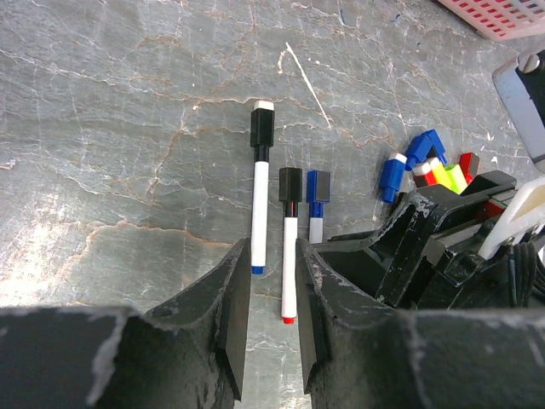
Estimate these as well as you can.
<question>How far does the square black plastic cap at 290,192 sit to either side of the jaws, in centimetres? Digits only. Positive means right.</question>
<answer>1.2</answer>
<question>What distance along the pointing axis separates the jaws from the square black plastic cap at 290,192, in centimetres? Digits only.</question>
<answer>6.7</answer>
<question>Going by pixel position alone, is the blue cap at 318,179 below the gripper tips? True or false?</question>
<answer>False</answer>
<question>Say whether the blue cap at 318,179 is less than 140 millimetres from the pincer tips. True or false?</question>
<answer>True</answer>
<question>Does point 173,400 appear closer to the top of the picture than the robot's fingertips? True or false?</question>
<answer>False</answer>
